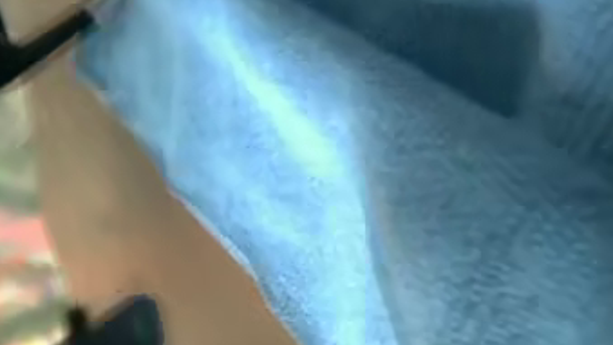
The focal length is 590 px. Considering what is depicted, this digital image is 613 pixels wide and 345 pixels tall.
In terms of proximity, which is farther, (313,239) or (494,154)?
(313,239)

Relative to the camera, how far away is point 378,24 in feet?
0.384

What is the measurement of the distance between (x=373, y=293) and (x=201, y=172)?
92 millimetres

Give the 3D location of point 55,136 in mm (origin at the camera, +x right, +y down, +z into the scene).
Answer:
(-259, -39, 633)

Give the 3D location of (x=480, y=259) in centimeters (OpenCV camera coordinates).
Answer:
(2.3, 1.1, 7.5)

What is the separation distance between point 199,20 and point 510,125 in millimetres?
113

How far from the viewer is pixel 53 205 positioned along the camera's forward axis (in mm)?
750

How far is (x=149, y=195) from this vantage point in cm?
32.6

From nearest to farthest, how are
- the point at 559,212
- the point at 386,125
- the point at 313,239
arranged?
1. the point at 559,212
2. the point at 386,125
3. the point at 313,239

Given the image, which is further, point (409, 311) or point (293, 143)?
point (293, 143)

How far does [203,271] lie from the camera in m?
0.263

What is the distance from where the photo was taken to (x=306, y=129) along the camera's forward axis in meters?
0.120

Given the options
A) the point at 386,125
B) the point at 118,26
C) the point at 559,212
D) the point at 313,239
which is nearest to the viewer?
the point at 559,212

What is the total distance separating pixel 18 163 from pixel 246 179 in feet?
3.863

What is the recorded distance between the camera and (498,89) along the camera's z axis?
9.1cm

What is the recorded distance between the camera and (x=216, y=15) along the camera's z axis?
6.11 inches

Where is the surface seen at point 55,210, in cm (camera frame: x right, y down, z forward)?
(-29.9, 4.4, 73.9)

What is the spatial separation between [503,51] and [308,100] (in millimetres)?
39

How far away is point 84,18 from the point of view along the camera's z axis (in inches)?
10.54

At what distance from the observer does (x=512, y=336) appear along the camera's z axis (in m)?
0.071

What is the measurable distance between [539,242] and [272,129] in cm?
8.4
